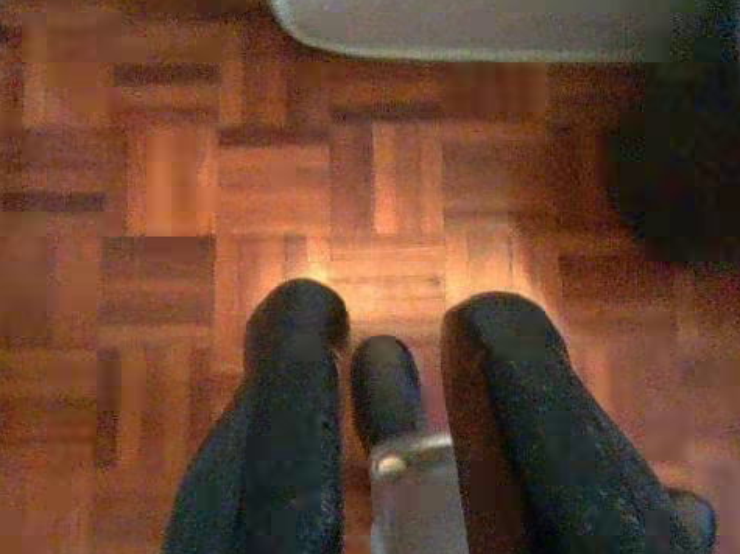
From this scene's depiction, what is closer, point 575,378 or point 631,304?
point 575,378

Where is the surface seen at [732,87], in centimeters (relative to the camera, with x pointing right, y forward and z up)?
(24.5, 43.1, 12.8)

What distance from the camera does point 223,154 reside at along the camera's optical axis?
0.690 metres

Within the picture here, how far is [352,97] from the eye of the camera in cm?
69.7

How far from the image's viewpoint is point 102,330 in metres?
0.669

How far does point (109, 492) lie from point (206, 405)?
0.136 m

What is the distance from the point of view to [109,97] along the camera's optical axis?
0.698 metres

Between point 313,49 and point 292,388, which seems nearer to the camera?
point 292,388

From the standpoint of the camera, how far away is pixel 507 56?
2.337 ft

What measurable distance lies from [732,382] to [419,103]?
449 millimetres

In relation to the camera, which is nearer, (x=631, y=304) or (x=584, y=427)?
(x=584, y=427)

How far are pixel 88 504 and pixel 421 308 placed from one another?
408mm

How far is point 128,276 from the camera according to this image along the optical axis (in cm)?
67.5

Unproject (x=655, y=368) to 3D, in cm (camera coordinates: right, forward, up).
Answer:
(30.3, 67.4, -9.7)

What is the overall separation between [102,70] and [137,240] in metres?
0.201

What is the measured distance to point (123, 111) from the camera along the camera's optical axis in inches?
27.42

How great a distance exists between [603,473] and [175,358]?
651 mm

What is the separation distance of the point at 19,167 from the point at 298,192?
0.315m

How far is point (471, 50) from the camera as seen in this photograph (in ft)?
2.319

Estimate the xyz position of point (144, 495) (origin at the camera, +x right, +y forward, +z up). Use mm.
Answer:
(-238, 649, -231)

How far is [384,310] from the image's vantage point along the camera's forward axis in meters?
0.674
